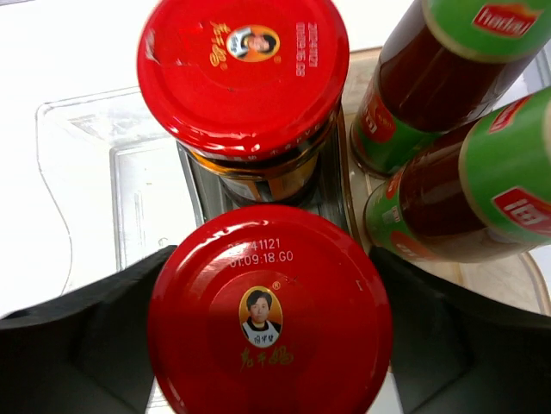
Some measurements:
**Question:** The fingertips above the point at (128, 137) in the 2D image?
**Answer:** nope

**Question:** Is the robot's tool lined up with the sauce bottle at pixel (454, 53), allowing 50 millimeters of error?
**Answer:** nope

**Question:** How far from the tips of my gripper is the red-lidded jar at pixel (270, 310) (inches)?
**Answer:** approximately 2.5 inches

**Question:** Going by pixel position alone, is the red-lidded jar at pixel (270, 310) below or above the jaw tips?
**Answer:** below

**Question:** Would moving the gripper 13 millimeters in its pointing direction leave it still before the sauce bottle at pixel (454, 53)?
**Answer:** yep

